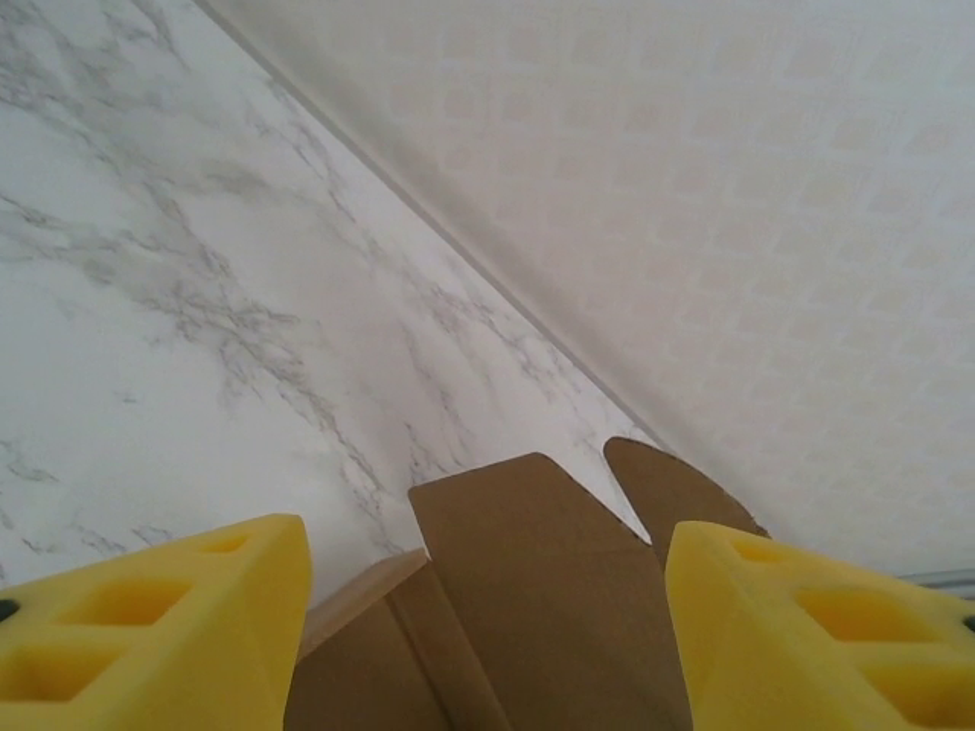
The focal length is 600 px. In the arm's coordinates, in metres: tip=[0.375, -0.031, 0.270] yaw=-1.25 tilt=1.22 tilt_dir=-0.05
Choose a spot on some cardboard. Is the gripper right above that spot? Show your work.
Cardboard: at (412, 635)
Where the gripper would land: (73, 651)
Error right in the picture ≈ 0.172 m
Error up in the picture ≈ 0.022 m
Picture right, in the arm's axes = (cos(yaw), sin(yaw)) = (cos(-1.25), sin(-1.25)) = (0.315, -0.949)
Picture up, in the arm's axes = (-sin(yaw), cos(yaw)) = (0.949, 0.315)
Move = error right × picture right + error up × picture up = 0.172 × (0.315, -0.949) + 0.022 × (0.949, 0.315) = (0.075, -0.156) m
New position = tip + move = (0.375, -0.031) + (0.075, -0.156) = (0.450, -0.187) m
Distance to move = √(0.075² + (-0.156)²) = 0.173 m
Lined up (within 0.02 m)? 0.173 ≥ 0.02, so no
